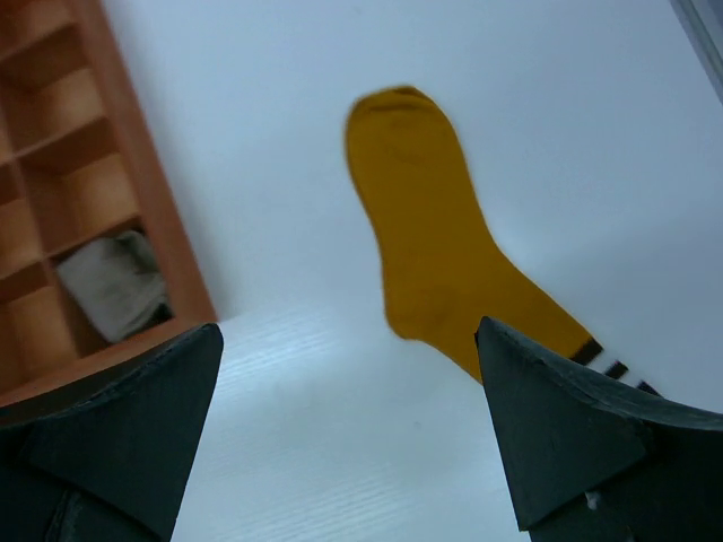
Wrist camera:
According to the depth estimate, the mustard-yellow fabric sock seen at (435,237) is 33.0 centimeters from the camera.
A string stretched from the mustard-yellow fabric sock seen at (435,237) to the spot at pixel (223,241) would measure 16.8 centimeters.
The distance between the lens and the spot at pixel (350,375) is 33.3 centimeters.
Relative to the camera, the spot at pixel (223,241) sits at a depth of 35.8 centimeters.
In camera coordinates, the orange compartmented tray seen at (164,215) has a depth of 33.6 centimeters.
